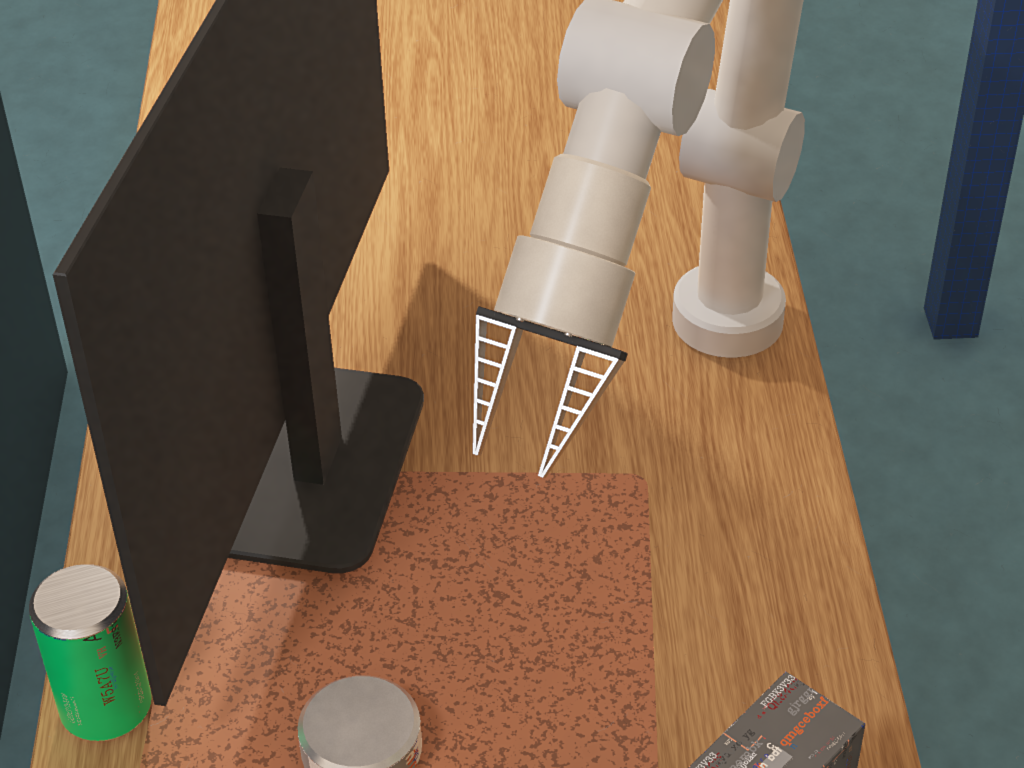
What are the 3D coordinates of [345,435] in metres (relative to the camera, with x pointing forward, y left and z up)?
(1.546, 0.137, -0.042)

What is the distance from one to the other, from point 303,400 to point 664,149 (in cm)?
56.2

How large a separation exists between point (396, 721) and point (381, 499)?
0.238 metres

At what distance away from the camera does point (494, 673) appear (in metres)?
1.377

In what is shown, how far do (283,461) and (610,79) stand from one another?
1.591 ft

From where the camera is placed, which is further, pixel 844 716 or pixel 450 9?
pixel 450 9

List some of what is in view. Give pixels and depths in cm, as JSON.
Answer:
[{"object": "can", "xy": [360, 725], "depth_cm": 130.2}]

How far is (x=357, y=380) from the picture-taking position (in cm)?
159.5

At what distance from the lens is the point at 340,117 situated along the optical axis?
151.6cm

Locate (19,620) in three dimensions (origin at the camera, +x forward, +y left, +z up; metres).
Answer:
(2.572, 0.672, -0.323)

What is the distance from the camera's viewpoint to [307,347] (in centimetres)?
140.6

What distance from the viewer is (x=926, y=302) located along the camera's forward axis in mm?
3008

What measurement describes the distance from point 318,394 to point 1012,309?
1.844 meters

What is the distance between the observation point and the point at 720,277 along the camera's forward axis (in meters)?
1.587

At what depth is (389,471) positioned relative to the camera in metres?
1.516

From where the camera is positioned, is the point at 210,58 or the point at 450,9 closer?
the point at 210,58

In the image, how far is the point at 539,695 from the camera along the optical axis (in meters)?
1.362

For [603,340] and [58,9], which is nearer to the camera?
[603,340]
